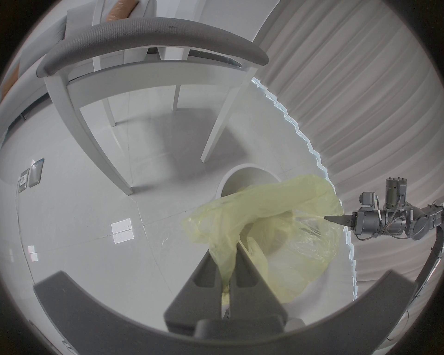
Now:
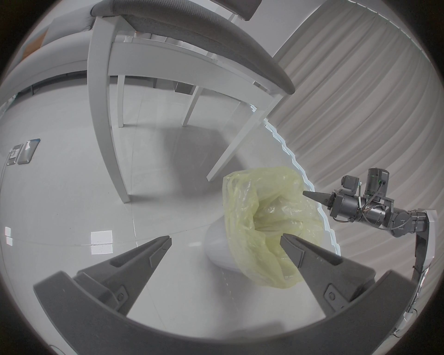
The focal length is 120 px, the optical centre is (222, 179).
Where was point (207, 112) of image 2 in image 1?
[197, 90]
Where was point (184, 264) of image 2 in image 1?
[186, 241]
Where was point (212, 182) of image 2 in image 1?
[206, 163]
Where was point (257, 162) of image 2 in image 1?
[254, 135]
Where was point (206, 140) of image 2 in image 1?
[198, 120]
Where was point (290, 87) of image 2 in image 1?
[263, 59]
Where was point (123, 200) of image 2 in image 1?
[126, 193]
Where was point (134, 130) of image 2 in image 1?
[126, 126]
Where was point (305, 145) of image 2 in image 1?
[308, 113]
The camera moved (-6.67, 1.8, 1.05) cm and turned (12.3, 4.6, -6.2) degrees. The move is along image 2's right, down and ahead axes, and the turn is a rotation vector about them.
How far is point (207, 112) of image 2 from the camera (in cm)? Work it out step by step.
Same point in image 1: (197, 90)
Lens distortion: too large to triangulate
Depth by eye ≈ 86.1 cm
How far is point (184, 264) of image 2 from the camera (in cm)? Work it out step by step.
Same point in image 1: (186, 241)
Lens distortion: too large to triangulate
Depth by eye ≈ 30.7 cm
